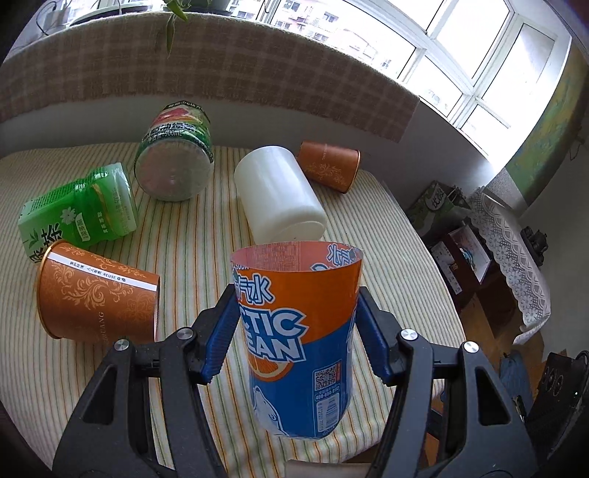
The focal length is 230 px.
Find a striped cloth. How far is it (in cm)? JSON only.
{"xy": [187, 241], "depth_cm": 20.3}
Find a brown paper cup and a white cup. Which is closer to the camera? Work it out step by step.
Brown paper cup: pixel (328, 165), depth ~ 30.6 cm
White cup: pixel (283, 210), depth ~ 18.5 cm
Compare the depths: 18.5 < 30.6
Closer: white cup
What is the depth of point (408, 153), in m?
0.515
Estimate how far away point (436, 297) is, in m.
0.289
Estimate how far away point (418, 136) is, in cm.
47.5
